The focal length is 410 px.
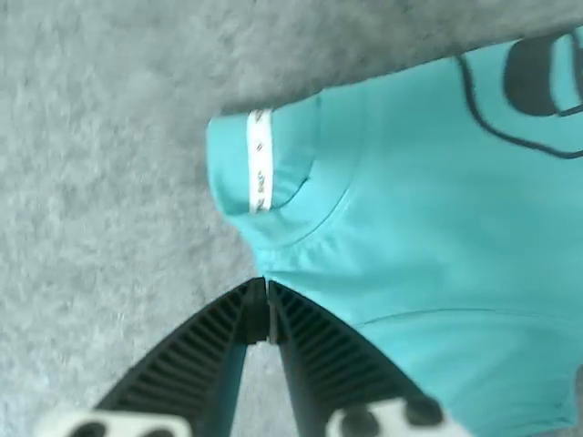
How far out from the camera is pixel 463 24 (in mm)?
186

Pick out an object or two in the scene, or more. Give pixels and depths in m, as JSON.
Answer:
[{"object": "teal shirt", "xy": [437, 228], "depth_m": 0.195}, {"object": "collar", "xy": [272, 177], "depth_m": 0.191}]

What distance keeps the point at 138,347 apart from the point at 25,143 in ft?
0.404

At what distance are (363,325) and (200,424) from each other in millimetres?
126

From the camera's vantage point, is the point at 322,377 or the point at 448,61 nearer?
the point at 322,377

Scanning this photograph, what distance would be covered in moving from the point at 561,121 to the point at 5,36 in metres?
0.269

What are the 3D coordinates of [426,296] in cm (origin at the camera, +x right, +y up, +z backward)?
(6.6, -3.7, -19.8)

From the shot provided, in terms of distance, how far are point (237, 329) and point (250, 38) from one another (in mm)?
143

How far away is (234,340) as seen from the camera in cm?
10.4

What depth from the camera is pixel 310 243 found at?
0.644ft

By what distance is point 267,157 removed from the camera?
7.44 inches

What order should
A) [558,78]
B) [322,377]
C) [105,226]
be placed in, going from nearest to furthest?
[322,377] → [558,78] → [105,226]

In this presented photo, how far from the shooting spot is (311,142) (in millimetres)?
189

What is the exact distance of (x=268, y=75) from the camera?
0.196 m

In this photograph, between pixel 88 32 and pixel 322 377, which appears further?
pixel 88 32

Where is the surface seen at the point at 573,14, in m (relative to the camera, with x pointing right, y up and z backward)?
(0.126, 0.091, -0.181)

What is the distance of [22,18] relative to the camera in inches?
7.95

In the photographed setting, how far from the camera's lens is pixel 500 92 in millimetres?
185
